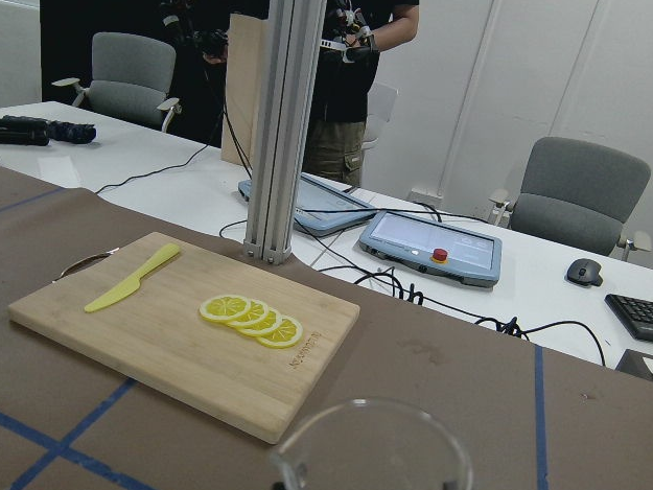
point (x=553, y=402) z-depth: 0.549 m
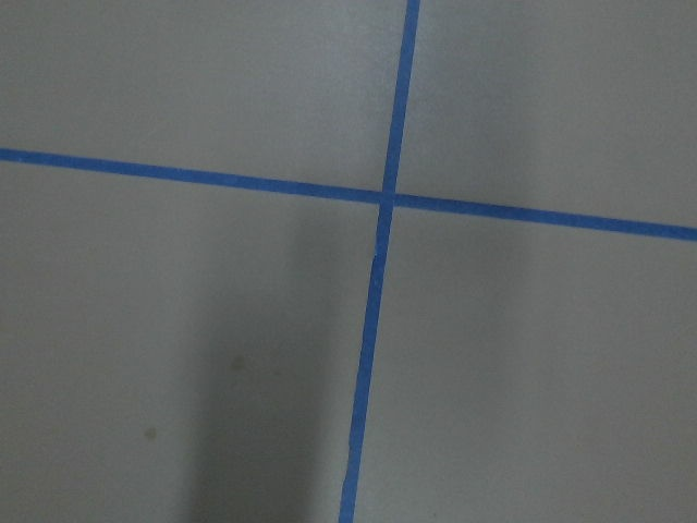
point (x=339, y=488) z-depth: 0.351 m
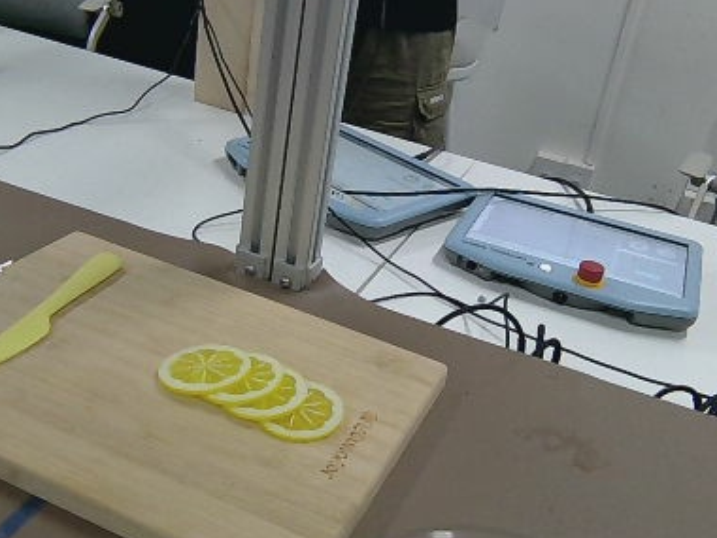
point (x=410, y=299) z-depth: 0.951 m
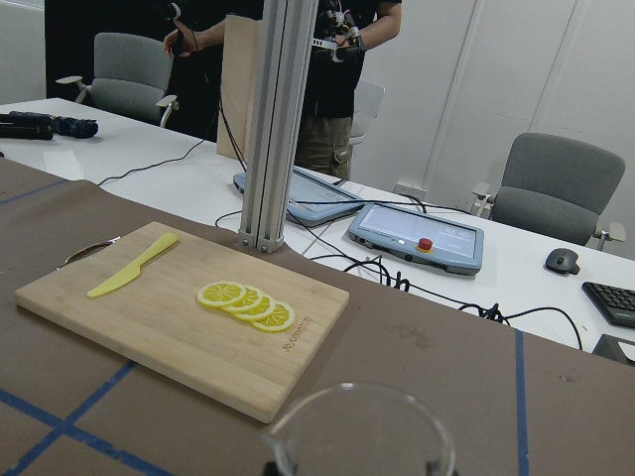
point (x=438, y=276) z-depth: 0.956 m
